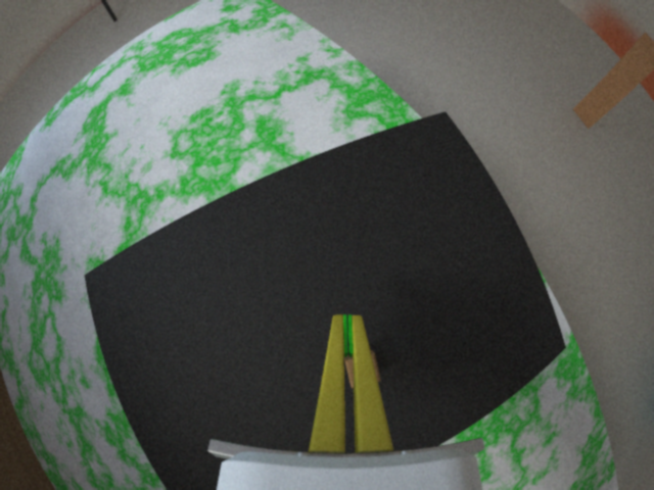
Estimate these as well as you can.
Say the depth of point (146,263). Use a full sentence.
=> Looking through the camera, point (146,263) is about 216mm away.
What's the extra depth of point (564,114) beyond point (66,114)? Use a full sentence.
=> In this image, point (564,114) is behind point (66,114) by roughly 808mm.
how far point (401,119) from point (564,114)
Use a full sentence.
=> Point (564,114) lies at a distance from point (401,119) of about 1706mm.
